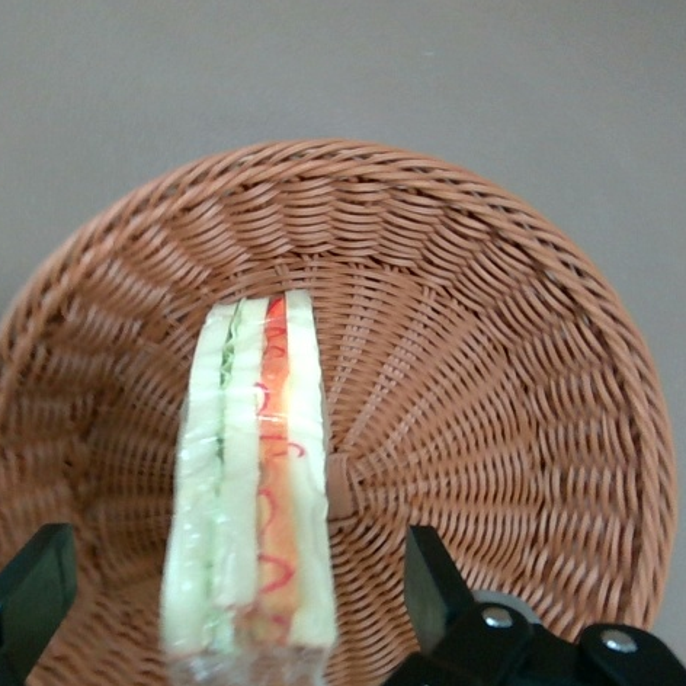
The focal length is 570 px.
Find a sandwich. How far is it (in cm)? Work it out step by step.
Pixel: (253, 478)
Edges: (175, 491), (326, 491)
Size in pixels = 326 − 175 = 151 px
Actual size ≈ 4.9 cm
Depth = focal length × actual size ÷ size in pixels = 570 × 4.9 ÷ 151 = 18.5 cm
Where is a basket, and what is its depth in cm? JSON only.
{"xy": [516, 362], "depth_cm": 26.7}
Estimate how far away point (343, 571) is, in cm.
26.8
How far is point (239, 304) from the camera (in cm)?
25.4
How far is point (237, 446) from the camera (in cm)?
19.0
